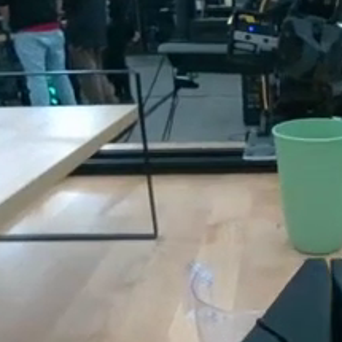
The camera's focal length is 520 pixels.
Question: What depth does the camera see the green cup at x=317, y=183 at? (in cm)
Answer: Maybe 46.4 cm.

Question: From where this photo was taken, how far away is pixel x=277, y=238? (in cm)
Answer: About 54.1 cm.

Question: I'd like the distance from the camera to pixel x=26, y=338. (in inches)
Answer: I'd say 16.8 in.

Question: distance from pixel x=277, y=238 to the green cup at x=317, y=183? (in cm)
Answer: About 10.1 cm, straight-line.

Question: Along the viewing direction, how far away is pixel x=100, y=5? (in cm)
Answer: Looks like 454.9 cm.

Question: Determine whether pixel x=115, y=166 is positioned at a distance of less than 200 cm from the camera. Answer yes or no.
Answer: Yes.

